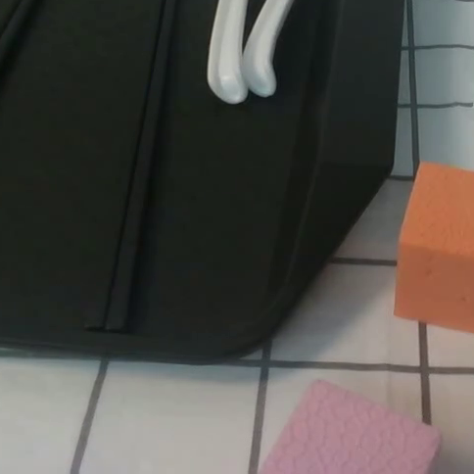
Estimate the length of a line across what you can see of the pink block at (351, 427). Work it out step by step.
Real size ≈ 3.9 cm
Edges: (284, 427), (435, 427)
Size in the image = 435 - 284 = 151 px
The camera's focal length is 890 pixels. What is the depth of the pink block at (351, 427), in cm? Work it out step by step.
Depth = focal length × real size / size in the image = 890 × 3.9 / 151 = 23.0 cm
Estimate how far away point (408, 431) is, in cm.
23.1
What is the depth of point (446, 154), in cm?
35.6
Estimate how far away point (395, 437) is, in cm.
22.9
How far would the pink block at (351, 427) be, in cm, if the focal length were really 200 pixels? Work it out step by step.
Depth = focal length × real size / size in the image = 200 × 3.9 / 151 = 5.2 cm
